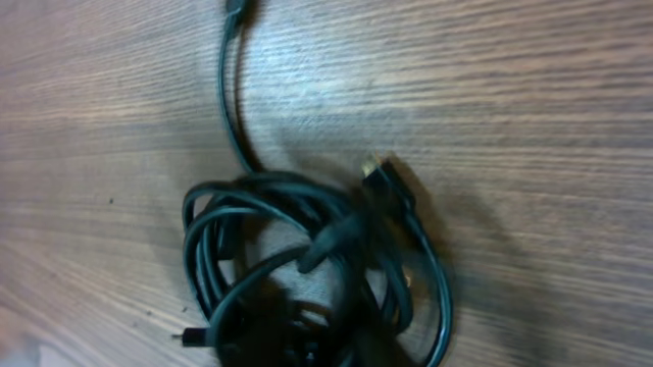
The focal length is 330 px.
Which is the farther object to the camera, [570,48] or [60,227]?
[60,227]

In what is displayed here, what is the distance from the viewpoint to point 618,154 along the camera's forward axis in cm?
10.2

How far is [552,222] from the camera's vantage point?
11.3 centimetres

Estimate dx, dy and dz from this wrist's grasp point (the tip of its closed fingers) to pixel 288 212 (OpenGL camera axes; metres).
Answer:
(-0.015, 0.022, -0.049)

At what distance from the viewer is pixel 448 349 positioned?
0.448 ft

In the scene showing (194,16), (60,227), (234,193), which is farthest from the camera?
(60,227)

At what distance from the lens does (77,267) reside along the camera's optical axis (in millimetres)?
290

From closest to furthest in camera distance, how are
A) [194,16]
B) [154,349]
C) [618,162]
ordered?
[618,162]
[194,16]
[154,349]

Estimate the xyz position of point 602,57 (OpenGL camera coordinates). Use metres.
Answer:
(0.086, 0.039, -0.101)

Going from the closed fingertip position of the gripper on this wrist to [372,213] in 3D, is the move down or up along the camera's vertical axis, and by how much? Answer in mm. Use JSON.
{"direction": "up", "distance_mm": 22}

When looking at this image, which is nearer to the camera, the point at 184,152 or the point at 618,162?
the point at 618,162

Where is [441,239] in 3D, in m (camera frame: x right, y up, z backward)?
(0.047, -0.023, -0.132)

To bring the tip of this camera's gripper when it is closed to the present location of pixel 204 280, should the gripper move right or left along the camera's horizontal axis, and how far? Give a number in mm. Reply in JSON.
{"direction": "left", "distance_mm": 62}

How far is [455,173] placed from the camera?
12.6 centimetres

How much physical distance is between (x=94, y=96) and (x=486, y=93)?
259 mm

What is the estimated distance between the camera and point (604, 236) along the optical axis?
106mm

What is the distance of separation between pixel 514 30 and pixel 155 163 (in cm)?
20.6

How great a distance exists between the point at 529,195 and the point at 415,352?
0.082 metres

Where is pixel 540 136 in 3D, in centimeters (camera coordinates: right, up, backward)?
(7.4, 1.6, -11.1)

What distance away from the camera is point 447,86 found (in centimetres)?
12.3

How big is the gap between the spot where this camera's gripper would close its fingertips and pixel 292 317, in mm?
89

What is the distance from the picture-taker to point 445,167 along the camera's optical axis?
5.02 inches

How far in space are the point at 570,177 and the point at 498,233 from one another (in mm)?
30

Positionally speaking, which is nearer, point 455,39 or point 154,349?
point 455,39

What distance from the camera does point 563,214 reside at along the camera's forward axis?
111mm

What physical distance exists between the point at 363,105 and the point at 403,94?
1.7 centimetres

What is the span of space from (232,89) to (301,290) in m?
0.111
